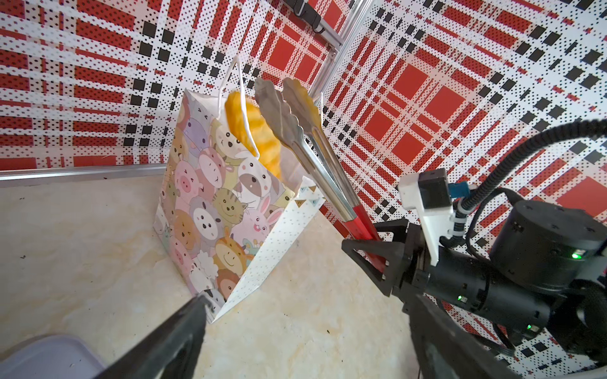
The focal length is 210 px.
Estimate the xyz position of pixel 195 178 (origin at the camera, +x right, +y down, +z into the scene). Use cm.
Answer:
(-15.7, -1.2, 29.7)

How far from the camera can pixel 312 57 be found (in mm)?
673

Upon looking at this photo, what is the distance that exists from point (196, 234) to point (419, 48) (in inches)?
27.77

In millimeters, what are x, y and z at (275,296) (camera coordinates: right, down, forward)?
(-67, 211, 441)

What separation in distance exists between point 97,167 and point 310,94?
0.617 m

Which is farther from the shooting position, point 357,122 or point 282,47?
point 357,122

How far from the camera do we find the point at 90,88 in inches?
14.80

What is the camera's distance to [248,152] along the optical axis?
0.815 ft

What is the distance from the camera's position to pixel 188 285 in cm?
36.1

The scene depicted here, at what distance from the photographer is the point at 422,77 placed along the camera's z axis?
60.7 cm

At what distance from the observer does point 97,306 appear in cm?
28.9

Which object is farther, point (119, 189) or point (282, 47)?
point (282, 47)

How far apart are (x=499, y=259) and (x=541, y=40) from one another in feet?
1.871

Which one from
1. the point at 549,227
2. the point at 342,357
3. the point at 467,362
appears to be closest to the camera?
the point at 467,362

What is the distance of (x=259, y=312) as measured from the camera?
399 mm

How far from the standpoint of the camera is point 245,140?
25.8cm

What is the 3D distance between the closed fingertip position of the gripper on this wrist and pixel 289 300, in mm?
397

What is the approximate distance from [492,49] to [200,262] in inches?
30.45

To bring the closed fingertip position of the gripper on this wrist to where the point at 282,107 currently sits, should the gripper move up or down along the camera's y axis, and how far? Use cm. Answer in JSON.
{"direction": "up", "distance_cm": 13.1}

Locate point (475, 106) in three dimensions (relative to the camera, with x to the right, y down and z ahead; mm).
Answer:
(433, -196, 553)

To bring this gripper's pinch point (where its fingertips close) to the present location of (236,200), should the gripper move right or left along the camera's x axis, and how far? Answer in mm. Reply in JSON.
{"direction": "left", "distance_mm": 90}

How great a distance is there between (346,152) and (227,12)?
0.492 m

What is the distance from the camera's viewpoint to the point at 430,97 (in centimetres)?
60.3

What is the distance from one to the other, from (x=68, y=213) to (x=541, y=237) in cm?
61.2

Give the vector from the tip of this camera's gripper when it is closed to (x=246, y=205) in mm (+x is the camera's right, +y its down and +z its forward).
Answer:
(-77, -30, 173)

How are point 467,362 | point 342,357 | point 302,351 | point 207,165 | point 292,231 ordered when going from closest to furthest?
point 467,362
point 207,165
point 292,231
point 302,351
point 342,357

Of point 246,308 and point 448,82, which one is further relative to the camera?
point 448,82
